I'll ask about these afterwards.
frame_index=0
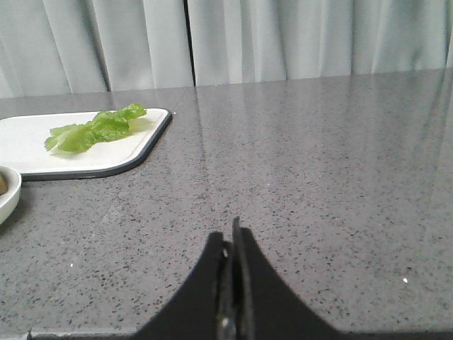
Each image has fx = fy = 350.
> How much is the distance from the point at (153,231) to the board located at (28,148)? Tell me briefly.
About 283 millimeters apart.
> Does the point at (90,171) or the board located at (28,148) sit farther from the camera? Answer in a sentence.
My answer is the board located at (28,148).
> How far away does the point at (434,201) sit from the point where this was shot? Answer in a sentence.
Its depth is about 293 millimeters.
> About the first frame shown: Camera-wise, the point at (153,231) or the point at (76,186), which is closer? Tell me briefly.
The point at (153,231), I think.
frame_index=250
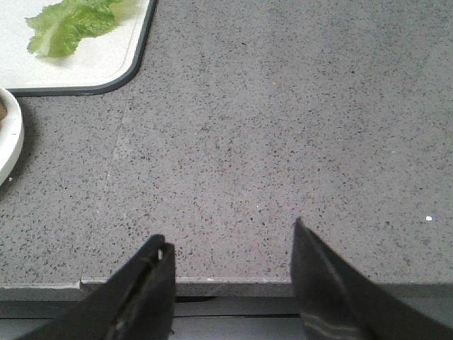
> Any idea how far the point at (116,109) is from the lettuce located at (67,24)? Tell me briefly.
Straight line: 143 millimeters.
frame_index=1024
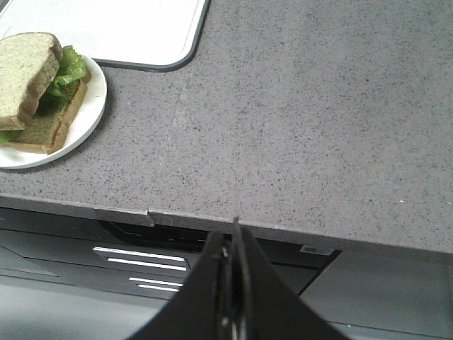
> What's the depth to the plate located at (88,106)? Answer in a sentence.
That's 431 millimeters.
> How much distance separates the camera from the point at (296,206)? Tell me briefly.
Depth: 368 millimeters.
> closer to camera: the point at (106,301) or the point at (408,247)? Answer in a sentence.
The point at (408,247) is closer.
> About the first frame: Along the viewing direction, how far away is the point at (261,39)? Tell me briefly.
Close to 702 millimeters.
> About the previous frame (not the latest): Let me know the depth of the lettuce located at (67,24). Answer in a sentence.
The camera is 415 millimeters from the lettuce located at (67,24).
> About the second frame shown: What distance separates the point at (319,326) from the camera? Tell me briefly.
Estimated at 81 millimeters.
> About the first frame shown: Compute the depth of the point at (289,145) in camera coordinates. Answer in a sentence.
The depth is 424 millimeters.
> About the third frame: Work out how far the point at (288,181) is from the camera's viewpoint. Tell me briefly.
Around 383 millimeters.
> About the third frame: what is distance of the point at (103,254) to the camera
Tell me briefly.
666 millimeters, roughly.
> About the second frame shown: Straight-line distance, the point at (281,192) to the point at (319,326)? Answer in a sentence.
The distance is about 211 millimeters.
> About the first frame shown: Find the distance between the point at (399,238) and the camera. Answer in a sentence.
The point at (399,238) sits about 253 millimeters away.
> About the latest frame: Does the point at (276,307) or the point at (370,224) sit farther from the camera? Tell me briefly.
Looks like the point at (370,224).
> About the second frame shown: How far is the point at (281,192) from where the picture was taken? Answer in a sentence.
It's about 290 millimeters away.
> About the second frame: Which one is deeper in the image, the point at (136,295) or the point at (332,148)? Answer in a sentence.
The farther one is the point at (332,148).
